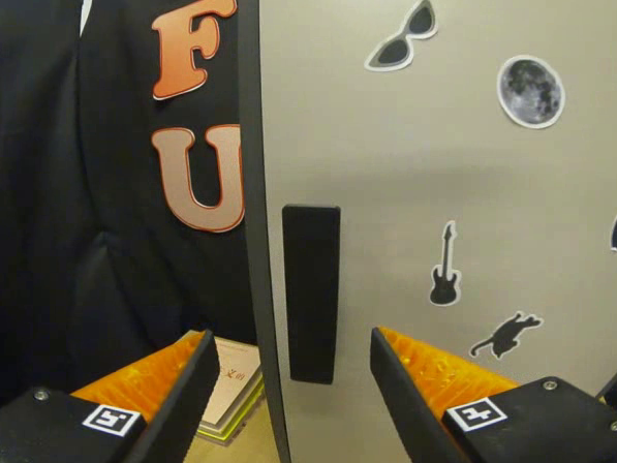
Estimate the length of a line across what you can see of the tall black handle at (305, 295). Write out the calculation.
Real size ≈ 3.1 cm
Opposite edges: (285, 295), (338, 295)
Size in the image = 338 - 285 = 53 px
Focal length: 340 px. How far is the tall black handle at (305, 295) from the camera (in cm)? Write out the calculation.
Distance from the camera = focal length * real size / size in the image = 340 * 3.1 / 53 = 19.9 cm
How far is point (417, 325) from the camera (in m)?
0.187
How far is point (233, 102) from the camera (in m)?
0.725
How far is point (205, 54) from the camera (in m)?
0.729
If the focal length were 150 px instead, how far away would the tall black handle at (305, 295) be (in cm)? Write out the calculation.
Distance from the camera = focal length * real size / size in the image = 150 * 3.1 / 53 = 8.8 cm
